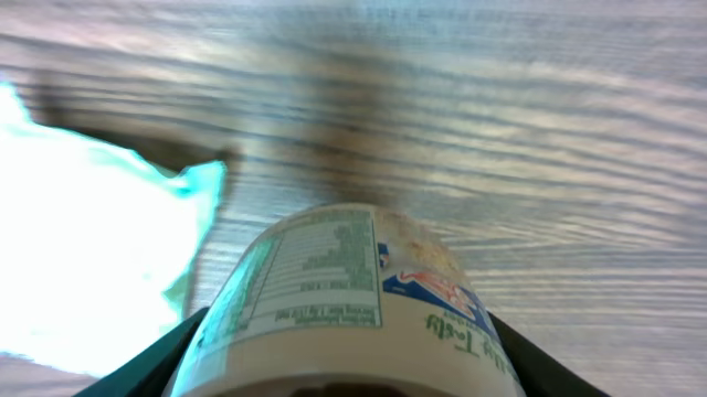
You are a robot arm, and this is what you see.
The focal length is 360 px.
Prompt: how far away is pixel (157,178) from the camera in this shot
Use mm.
Response: Around 116 millimeters.

Prompt: Depth check: which is nearer the camera, pixel (616,124) or pixel (199,292)?
Response: Pixel (616,124).

Prompt: Which has the lower depth value, pixel (133,115) or pixel (612,367)?
Response: Pixel (133,115).

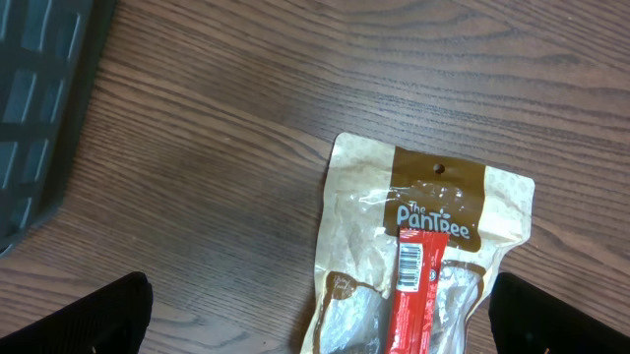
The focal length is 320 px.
Prompt: how far away is pixel (301,225) from the camera in this shot
Use mm.
Response: Around 240 millimeters.

Prompt: Depth check: which is nearer the camera, pixel (109,33) or pixel (45,100)?
Response: Pixel (45,100).

